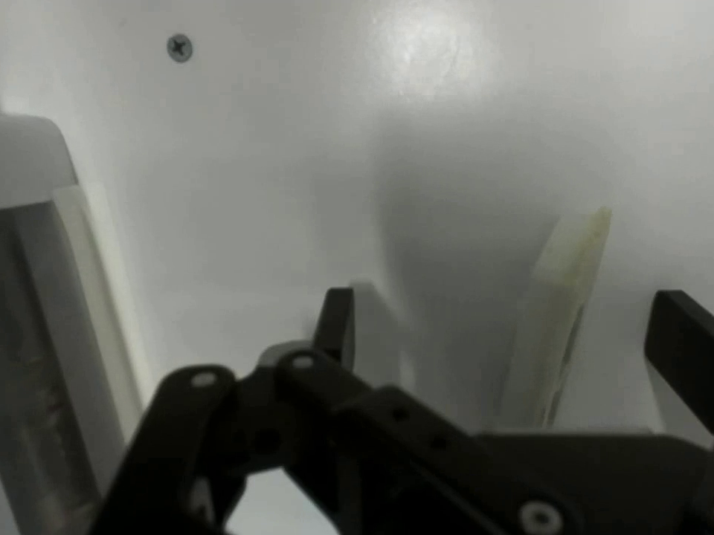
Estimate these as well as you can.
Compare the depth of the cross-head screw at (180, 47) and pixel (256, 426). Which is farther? The cross-head screw at (180, 47)
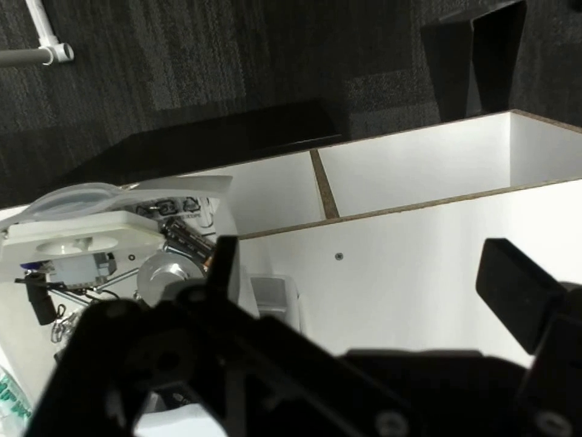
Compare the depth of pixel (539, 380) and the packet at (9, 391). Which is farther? The packet at (9, 391)
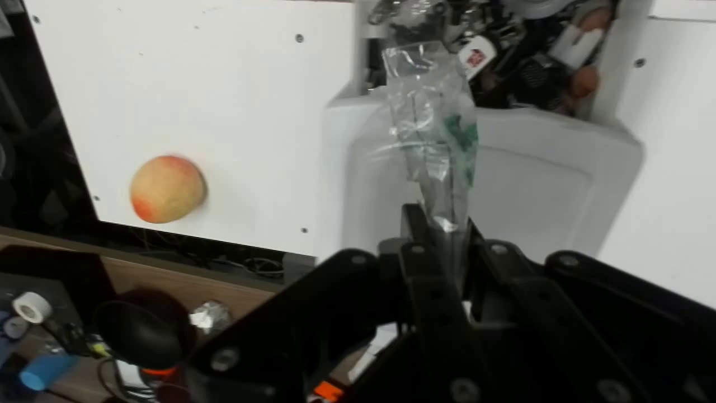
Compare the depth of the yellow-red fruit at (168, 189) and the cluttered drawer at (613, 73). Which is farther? The yellow-red fruit
